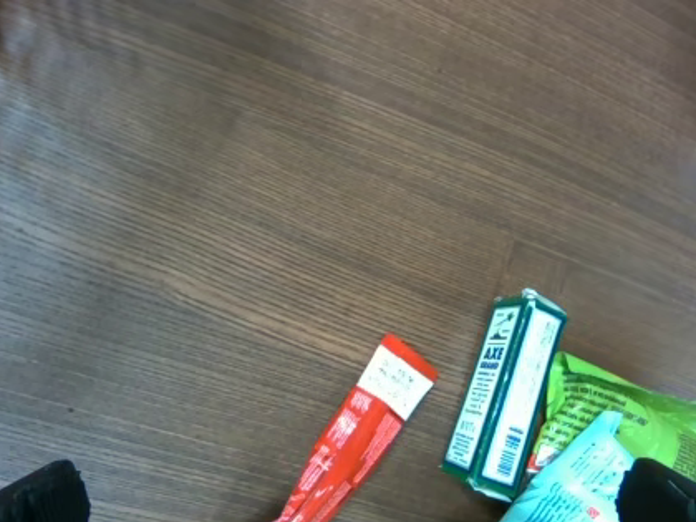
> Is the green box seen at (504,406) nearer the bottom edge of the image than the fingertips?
No
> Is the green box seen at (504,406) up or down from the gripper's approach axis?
Down
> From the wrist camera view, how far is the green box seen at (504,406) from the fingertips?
17.3 cm
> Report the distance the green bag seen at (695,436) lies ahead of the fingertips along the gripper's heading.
14.8 cm
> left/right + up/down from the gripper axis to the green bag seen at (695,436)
Right by 17.8 cm, down by 11.4 cm
